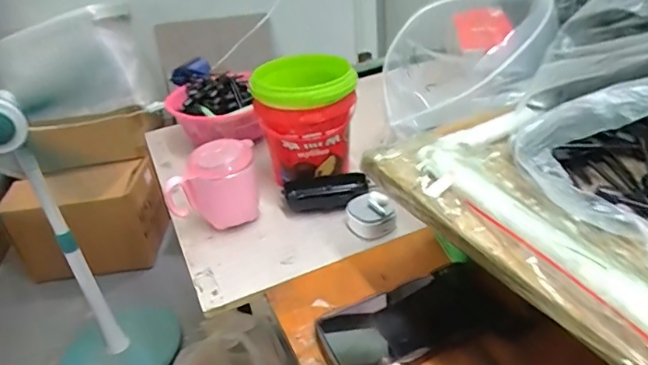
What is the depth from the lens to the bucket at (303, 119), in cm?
63.9
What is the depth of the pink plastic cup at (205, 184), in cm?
57.8
